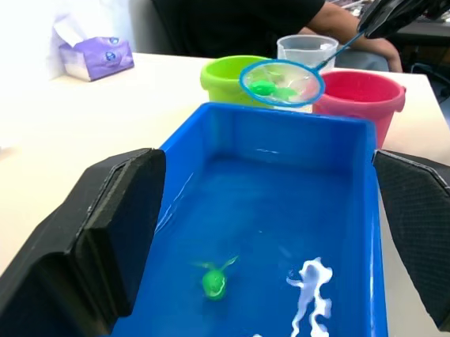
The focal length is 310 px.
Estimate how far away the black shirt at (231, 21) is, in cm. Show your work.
Actual span: about 36.9 cm
Edges: (183, 21), (308, 21)
Span in pixels = 308 - 183 = 125 px
Depth = focal length * actual span / span in pixels = 310 * 36.9 / 125 = 91.5 cm
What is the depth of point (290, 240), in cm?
27.3
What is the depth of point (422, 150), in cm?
41.3
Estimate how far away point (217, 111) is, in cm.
33.7
